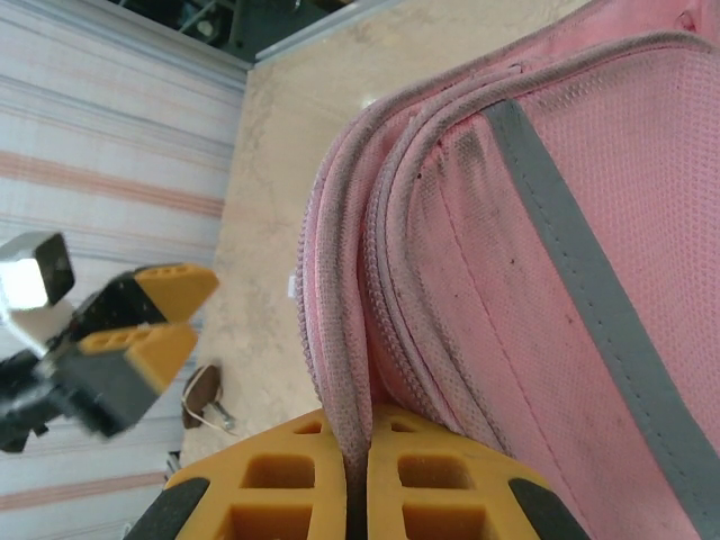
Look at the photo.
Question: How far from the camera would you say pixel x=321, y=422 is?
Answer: 8.2 cm

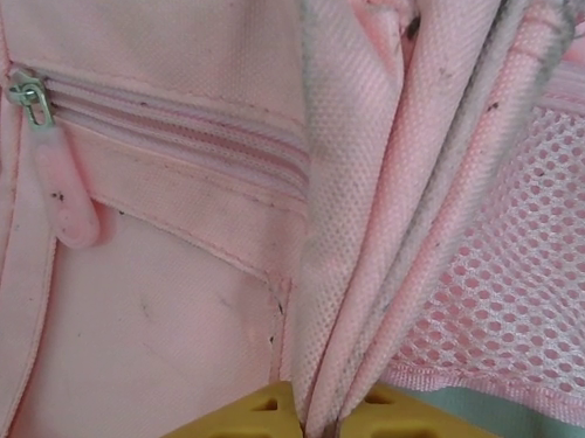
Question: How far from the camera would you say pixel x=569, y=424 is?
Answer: 8.4 cm

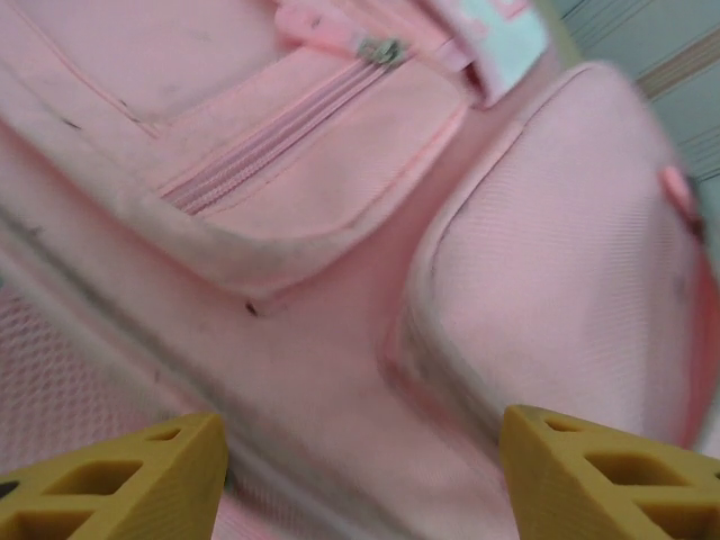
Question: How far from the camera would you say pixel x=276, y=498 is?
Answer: 10.5 cm

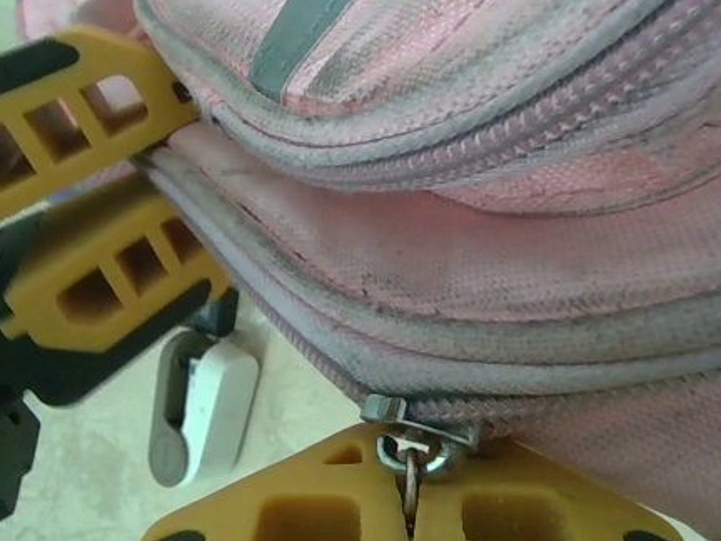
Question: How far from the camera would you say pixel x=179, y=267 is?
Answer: 14.1 cm

